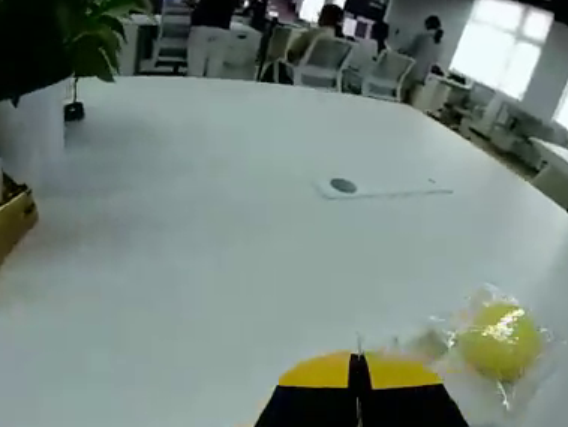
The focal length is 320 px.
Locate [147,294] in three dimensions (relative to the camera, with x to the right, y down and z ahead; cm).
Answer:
(-12.2, 6.9, 25.4)

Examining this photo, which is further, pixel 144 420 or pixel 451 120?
pixel 451 120

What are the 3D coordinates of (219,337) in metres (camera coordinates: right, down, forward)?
(-0.055, 0.097, 0.236)

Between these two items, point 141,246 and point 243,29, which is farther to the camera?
point 243,29

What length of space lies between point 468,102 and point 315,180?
497.5 centimetres

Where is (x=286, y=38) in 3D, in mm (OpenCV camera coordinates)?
(-43, -1581, 2591)

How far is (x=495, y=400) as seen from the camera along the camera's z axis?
0.661ft

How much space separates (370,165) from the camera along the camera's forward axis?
1.859ft

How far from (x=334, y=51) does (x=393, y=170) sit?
2306mm

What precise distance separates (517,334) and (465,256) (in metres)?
0.172

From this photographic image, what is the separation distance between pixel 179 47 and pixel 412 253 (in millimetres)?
2814

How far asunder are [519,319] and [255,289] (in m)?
0.261

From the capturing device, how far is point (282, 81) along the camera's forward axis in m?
2.614

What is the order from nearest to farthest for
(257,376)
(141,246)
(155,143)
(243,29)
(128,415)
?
(128,415)
(257,376)
(141,246)
(155,143)
(243,29)

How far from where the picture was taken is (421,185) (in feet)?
1.791

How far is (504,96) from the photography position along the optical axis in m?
3.997

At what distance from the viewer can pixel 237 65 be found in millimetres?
2780

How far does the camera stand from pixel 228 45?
8.293 feet

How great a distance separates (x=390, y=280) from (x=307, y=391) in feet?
0.887

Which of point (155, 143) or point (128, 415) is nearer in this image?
point (128, 415)

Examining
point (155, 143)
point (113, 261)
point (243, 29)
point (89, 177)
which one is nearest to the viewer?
point (113, 261)

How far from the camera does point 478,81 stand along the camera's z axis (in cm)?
415.7

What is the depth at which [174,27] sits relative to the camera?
2.345 metres
